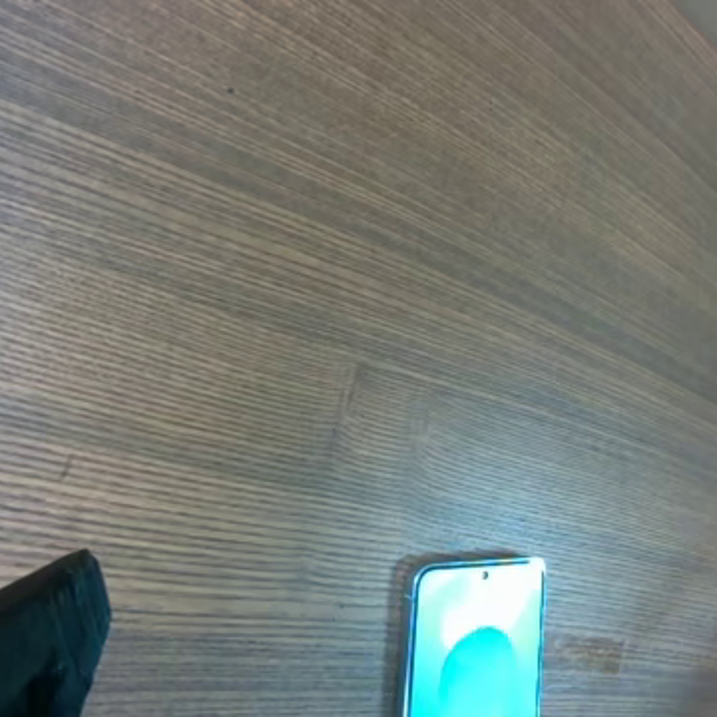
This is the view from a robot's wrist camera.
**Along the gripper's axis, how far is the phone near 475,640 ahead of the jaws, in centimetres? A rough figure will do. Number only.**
11

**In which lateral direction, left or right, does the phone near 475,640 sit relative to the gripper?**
right

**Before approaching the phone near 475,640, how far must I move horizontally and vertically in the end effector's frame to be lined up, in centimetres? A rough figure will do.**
2 to the right; 14 down

